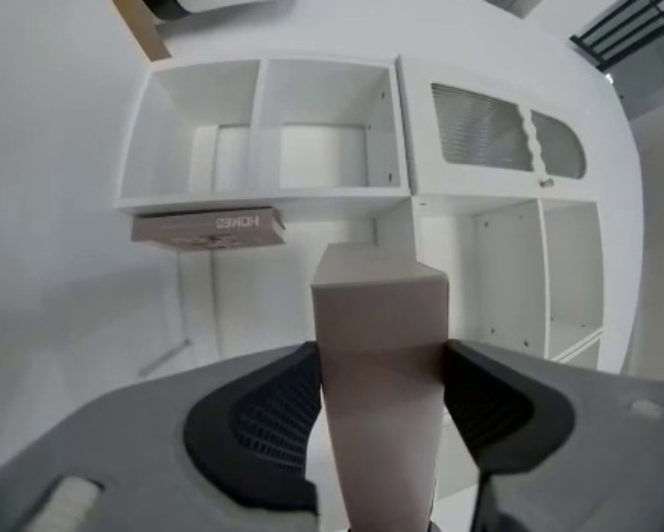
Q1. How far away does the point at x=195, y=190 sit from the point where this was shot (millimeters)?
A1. 567

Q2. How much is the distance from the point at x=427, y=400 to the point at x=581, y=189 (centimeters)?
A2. 71.4

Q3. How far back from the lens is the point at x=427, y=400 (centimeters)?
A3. 9.6

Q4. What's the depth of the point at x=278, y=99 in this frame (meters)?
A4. 0.454

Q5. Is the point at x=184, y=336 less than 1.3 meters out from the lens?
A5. Yes

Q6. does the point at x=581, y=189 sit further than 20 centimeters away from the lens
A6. Yes

